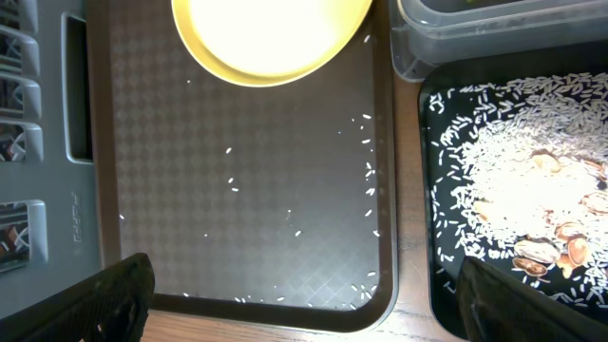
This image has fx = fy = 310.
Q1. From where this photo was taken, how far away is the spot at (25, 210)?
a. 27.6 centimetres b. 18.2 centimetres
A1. a

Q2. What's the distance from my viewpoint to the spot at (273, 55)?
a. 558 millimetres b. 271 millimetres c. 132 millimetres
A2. b

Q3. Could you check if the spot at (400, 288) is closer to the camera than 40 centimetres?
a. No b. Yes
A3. b

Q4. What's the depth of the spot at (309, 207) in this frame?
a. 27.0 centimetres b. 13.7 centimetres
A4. a

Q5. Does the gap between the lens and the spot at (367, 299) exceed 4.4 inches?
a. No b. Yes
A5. b

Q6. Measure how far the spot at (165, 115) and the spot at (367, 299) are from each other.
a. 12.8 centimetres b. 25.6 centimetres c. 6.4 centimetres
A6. b

